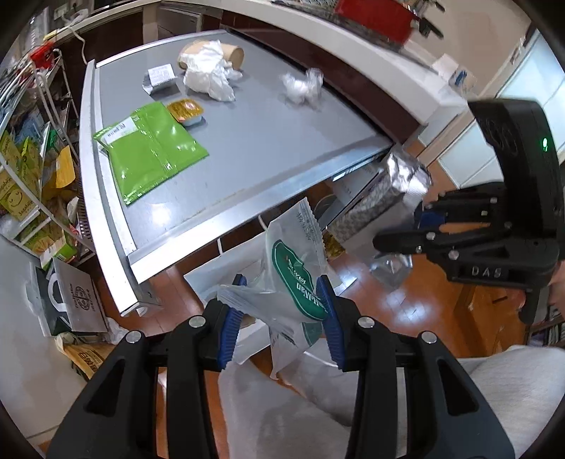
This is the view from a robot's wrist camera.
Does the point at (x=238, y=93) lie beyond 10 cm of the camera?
Yes
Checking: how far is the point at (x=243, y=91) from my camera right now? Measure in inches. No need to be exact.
Roughly 10 in
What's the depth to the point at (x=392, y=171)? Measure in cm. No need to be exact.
Roughly 12 cm
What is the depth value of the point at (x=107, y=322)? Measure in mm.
Roughly 590 mm
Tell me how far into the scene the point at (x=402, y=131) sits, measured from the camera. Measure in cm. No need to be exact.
Roughly 25 cm
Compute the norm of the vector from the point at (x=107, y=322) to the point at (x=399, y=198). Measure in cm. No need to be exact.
Roughly 97 cm
